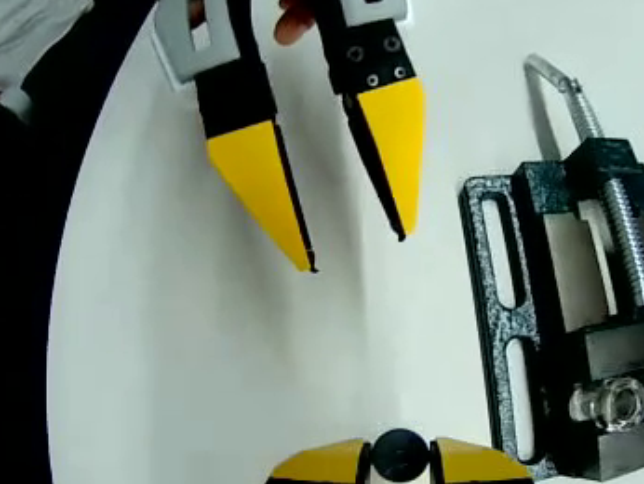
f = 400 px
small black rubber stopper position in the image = (397, 451)
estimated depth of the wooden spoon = No wooden spoon in view.
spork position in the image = Not in frame.
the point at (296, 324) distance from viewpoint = 18 cm.
